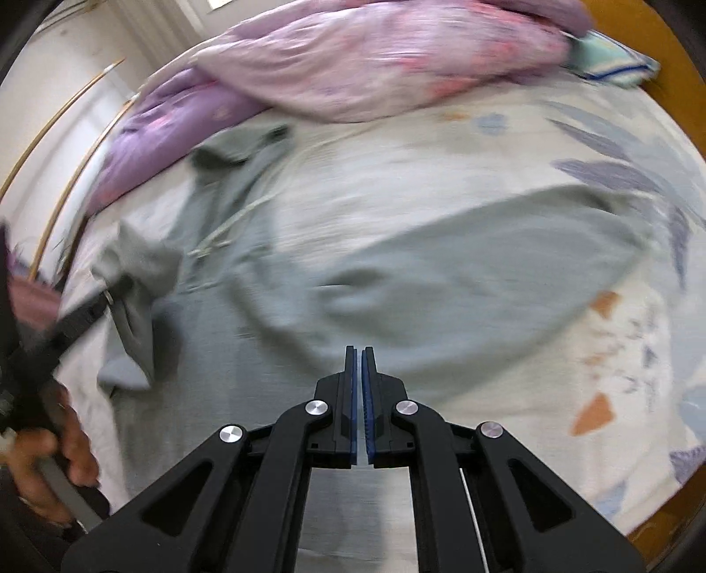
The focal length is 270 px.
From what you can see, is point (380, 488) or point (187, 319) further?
point (187, 319)

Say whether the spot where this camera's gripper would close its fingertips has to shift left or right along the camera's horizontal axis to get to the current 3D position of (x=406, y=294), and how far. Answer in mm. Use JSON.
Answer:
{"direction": "right", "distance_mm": 53}

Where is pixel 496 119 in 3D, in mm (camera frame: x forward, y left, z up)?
(344, -242, 281)

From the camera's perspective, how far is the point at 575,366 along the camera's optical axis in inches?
7.46

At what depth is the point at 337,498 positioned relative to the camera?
20.0cm

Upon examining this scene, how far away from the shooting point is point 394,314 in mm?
261

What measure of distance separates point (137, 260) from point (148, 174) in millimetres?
585

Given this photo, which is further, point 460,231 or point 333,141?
point 333,141

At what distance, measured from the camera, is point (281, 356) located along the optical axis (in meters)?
0.272

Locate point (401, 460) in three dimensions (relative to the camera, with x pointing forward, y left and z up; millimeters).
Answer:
(63, -14, -48)

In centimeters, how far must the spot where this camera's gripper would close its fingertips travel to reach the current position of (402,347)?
12.7

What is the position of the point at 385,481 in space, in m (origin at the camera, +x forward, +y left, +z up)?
(0.202, -0.030, -0.179)

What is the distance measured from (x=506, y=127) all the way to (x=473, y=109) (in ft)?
0.235

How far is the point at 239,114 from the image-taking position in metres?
0.495

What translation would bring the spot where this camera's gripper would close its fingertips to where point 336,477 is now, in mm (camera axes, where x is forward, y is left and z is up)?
(80, 16, -142)

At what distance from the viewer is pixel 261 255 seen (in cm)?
33.3

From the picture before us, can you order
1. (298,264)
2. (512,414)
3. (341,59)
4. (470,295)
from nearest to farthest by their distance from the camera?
1. (512,414)
2. (470,295)
3. (298,264)
4. (341,59)

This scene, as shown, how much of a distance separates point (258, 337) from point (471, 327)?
8.76 inches

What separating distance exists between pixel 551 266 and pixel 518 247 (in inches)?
1.69

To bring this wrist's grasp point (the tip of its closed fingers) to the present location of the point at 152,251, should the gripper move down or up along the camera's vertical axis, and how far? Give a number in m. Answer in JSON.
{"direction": "up", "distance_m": 0.070}

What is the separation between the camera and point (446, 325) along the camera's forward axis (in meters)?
0.244

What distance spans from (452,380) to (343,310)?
12.6cm

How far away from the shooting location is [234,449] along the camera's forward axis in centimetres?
5.5

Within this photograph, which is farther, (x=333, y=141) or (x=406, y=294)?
(x=333, y=141)

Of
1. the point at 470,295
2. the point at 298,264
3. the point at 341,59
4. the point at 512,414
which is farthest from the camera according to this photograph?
the point at 341,59

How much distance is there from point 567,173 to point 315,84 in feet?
1.555

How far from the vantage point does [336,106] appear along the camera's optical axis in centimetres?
41.0
